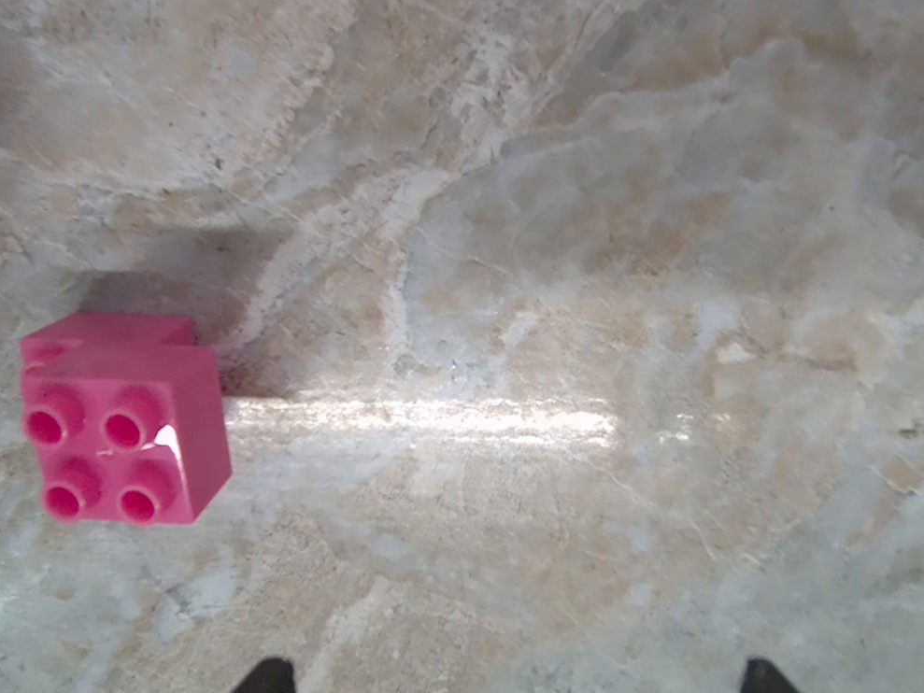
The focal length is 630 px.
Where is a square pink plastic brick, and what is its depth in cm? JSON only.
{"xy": [125, 430], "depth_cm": 12.9}
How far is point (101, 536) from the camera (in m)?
0.187
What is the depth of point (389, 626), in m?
0.192
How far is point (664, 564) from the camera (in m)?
0.179
